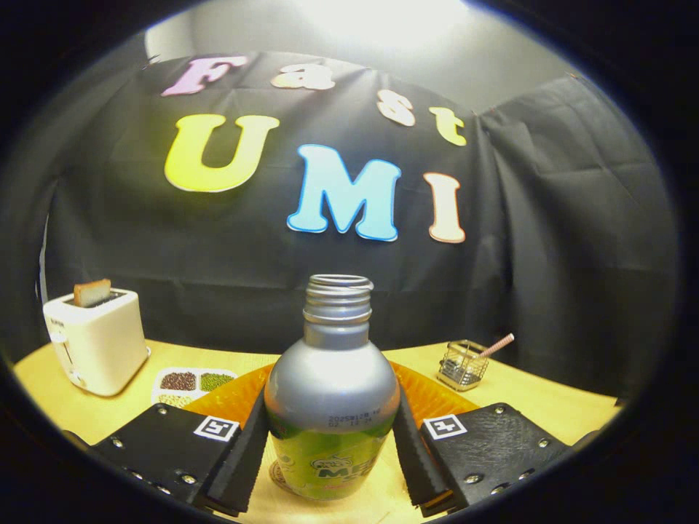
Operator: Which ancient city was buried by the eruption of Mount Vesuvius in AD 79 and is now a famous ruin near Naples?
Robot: Pompeii
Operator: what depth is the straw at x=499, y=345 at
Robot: Roughly 14.9 inches.
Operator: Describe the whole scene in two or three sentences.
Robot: A black gripper holds a silver and green bottle above a light wooden table, with an orange dish behind it. A white toaster with bread and a divided tray of small grains or beads are on the left, and a small wire basket holding a pink stick is on the right. Colorful letters spelling "Fast UMI" hang on a black cloth in the background.
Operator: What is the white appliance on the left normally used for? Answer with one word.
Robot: Toasting
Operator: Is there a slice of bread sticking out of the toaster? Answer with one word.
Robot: Yes
